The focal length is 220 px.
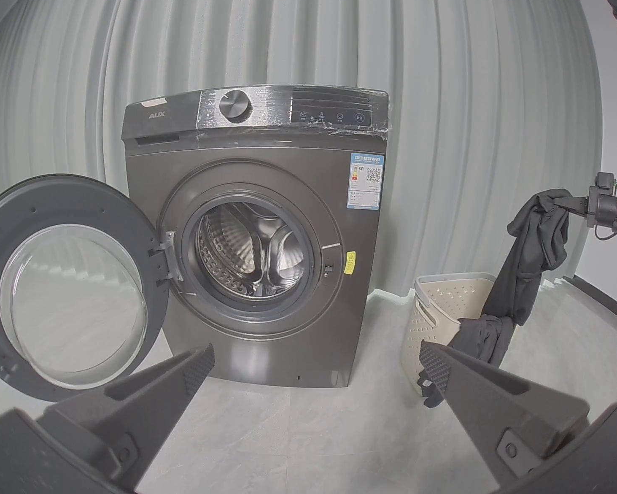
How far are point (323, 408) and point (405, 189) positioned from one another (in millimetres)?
974

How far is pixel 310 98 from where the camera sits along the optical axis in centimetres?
35.7

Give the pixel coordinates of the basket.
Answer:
(446, 306)

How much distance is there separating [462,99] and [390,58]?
0.40 meters

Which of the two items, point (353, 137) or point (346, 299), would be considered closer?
point (353, 137)

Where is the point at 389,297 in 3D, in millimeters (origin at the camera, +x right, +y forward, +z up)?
(455, 1182, -289)

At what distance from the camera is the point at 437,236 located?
3.417 ft

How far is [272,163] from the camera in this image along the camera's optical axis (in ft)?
1.33

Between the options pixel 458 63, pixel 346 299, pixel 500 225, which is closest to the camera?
pixel 346 299

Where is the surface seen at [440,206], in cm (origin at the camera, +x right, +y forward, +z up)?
(67.1, 99.4, 19.8)

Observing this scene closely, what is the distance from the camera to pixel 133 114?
36.3 cm

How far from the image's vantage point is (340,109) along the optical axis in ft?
1.18

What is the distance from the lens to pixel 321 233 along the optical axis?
46.5 centimetres

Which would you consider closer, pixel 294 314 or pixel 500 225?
pixel 294 314

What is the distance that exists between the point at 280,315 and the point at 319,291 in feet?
0.40

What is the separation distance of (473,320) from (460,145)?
83.6 centimetres

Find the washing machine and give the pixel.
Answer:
(261, 234)

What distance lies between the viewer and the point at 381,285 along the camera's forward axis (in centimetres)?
121.1

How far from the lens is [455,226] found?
1053 millimetres
